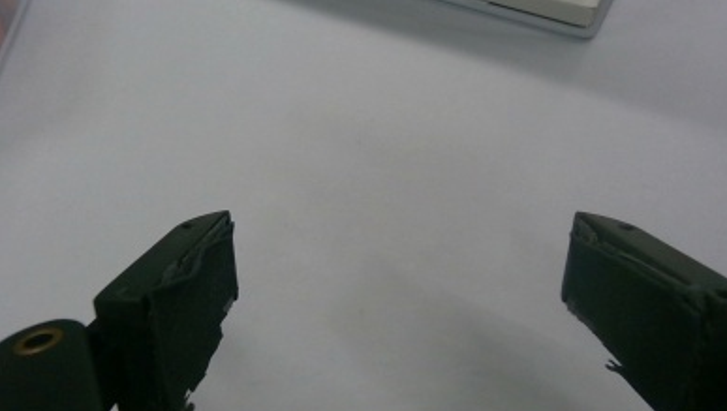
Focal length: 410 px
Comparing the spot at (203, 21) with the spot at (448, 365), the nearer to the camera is the spot at (448, 365).
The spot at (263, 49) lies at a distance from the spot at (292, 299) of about 131 millimetres.
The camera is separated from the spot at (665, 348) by 68 millimetres.
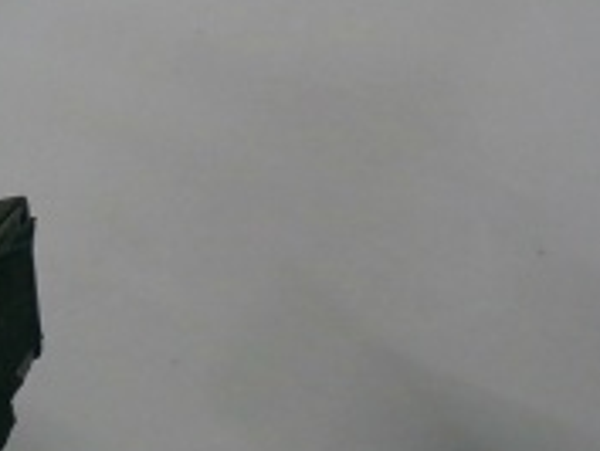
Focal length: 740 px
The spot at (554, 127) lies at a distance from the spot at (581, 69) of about 19 millimetres.
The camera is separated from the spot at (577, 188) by 156 millimetres.
